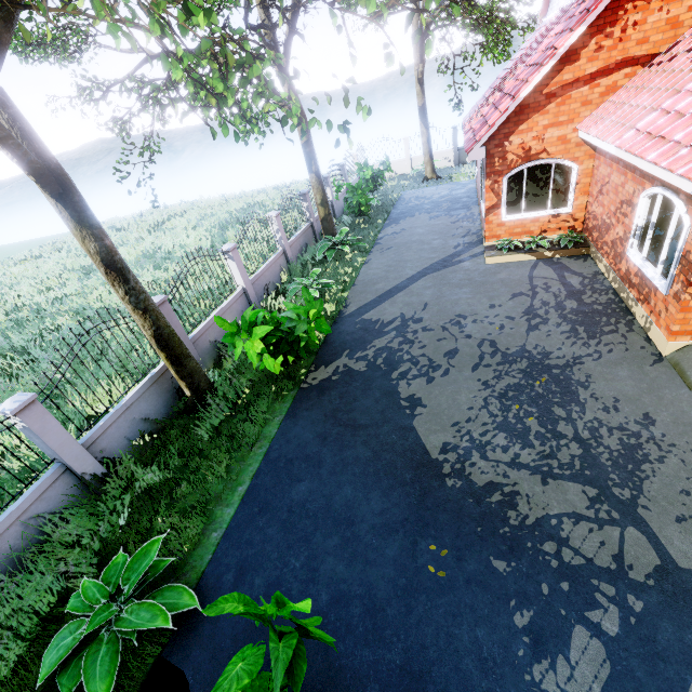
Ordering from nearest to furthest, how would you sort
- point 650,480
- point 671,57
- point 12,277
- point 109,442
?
point 650,480 < point 109,442 < point 671,57 < point 12,277

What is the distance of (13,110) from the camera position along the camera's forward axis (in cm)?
493

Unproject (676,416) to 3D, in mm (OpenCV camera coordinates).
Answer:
(5344, 1146, 5598)

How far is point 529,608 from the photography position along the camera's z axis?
405cm

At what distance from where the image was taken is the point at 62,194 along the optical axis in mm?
5562

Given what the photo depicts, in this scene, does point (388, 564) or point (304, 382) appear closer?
point (388, 564)

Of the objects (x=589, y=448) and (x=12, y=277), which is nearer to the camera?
(x=589, y=448)

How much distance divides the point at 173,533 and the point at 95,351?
344 inches

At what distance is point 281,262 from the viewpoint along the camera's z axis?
533 inches

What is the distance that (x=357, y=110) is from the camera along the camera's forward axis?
4027 millimetres

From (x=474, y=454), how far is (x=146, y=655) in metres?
5.41

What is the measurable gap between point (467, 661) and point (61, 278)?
87.6 ft

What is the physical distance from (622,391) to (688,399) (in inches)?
34.8

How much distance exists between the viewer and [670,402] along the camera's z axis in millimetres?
5824

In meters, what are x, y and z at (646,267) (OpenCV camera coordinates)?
(6.24, -1.63, 7.19)

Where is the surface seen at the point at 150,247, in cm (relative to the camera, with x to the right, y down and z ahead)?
(-1274, -646, 2258)

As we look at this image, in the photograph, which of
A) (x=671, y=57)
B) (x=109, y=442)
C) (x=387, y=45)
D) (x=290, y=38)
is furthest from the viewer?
(x=290, y=38)

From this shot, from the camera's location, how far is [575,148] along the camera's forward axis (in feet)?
32.3

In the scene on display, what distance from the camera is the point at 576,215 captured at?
426 inches

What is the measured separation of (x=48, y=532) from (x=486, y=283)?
11.4 metres

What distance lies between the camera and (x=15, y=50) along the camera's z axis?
11.4 meters

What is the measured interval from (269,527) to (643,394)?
6802mm
